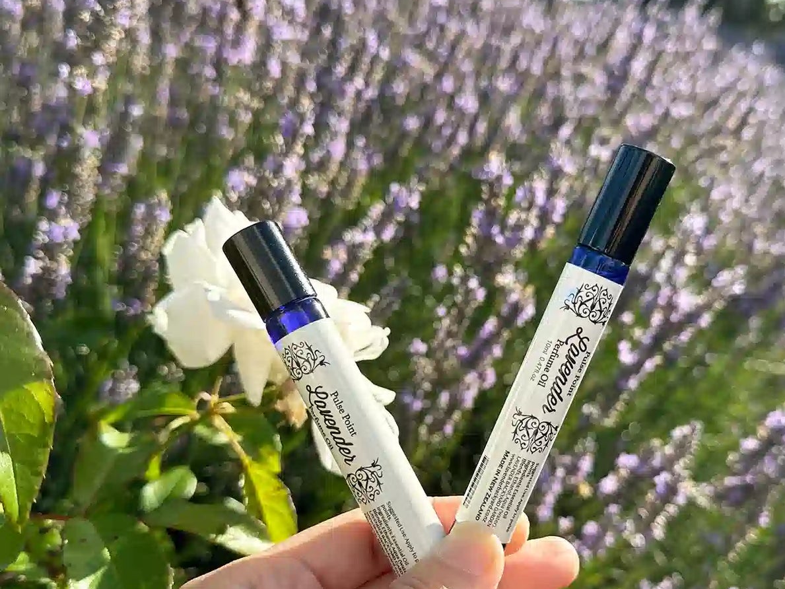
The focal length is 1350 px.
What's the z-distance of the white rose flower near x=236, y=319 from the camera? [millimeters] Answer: Approx. 376 mm.
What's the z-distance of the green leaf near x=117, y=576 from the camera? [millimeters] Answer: Approx. 359 mm.
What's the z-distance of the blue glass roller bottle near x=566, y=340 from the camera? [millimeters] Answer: Approx. 383 mm.
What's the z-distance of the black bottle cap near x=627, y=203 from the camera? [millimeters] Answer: Approx. 383 mm.
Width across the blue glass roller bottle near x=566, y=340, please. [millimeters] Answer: Approx. 17 mm.
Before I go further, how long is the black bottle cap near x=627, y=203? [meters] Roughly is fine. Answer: Approx. 0.03 m.
